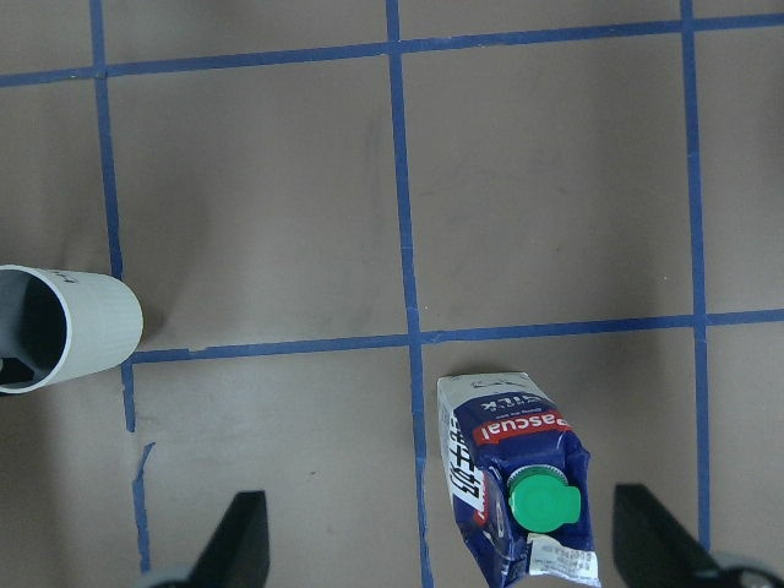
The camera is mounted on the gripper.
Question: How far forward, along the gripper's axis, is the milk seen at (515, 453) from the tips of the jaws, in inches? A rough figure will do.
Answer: 5

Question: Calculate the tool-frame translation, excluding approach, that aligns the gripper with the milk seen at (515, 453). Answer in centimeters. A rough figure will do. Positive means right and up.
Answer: (+5, -4)

